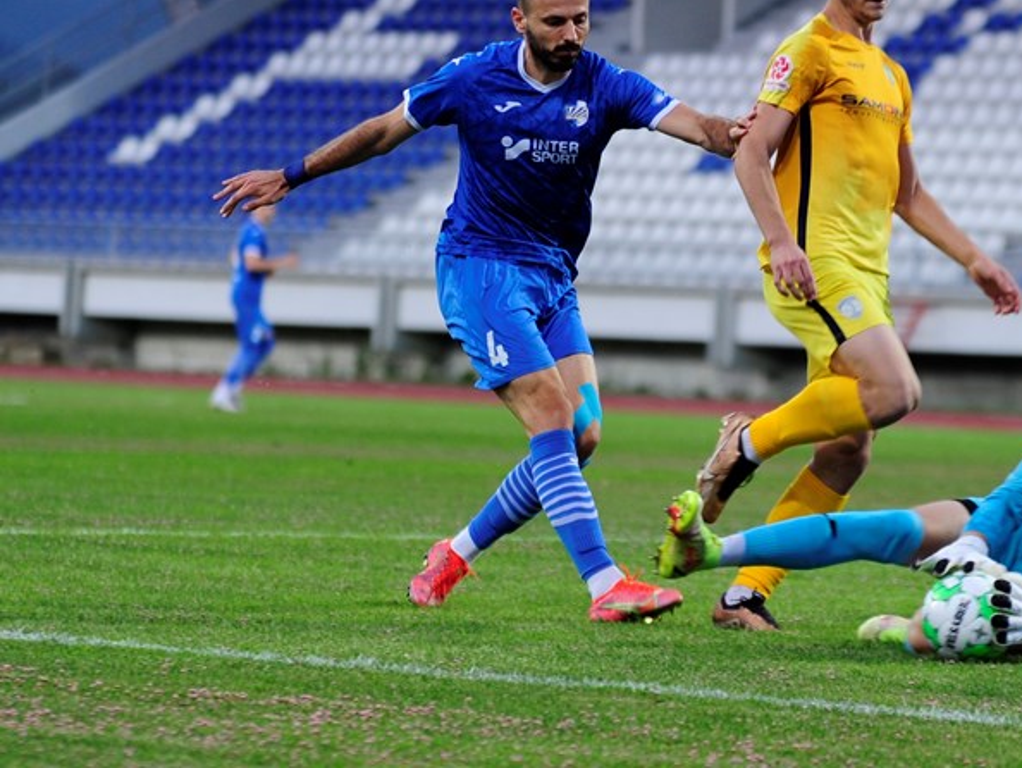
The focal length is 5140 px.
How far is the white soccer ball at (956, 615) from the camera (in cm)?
1396.1
